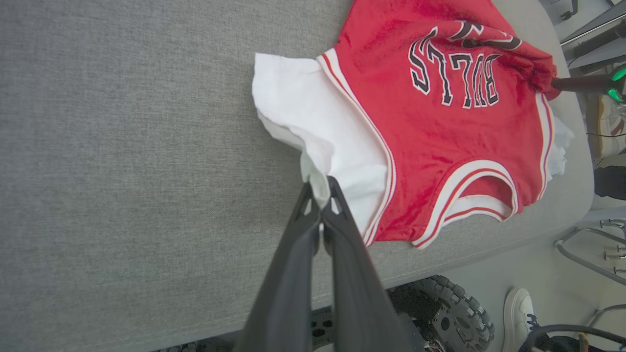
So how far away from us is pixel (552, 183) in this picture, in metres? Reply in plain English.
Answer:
The camera sees pixel (552, 183) at a depth of 0.356 m.
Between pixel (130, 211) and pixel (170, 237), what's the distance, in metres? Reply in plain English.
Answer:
Straight-line distance, pixel (130, 211) to pixel (170, 237): 0.026 m.
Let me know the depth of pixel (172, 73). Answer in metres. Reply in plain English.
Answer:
Pixel (172, 73) appears at a camera distance of 0.145 m.
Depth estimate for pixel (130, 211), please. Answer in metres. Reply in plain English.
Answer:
The range from the camera to pixel (130, 211) is 0.133 m.
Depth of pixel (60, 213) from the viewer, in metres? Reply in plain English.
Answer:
The depth of pixel (60, 213) is 0.119 m.
